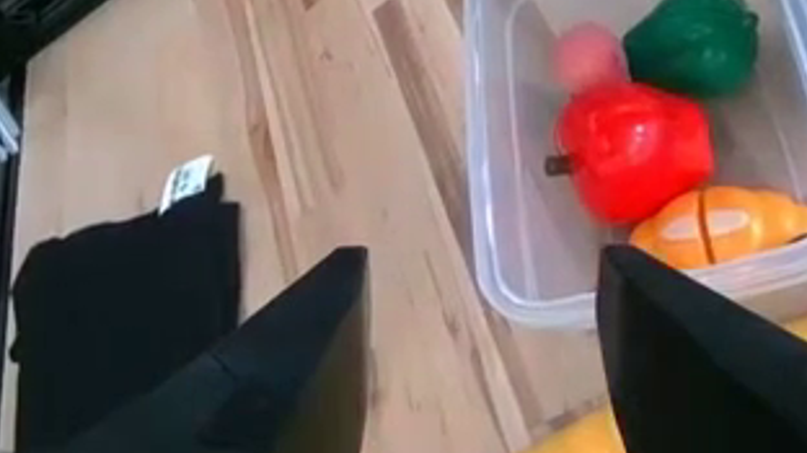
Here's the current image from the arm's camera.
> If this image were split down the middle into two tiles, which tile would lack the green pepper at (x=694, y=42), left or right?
Left.
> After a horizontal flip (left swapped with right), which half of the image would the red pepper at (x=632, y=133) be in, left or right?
Left.
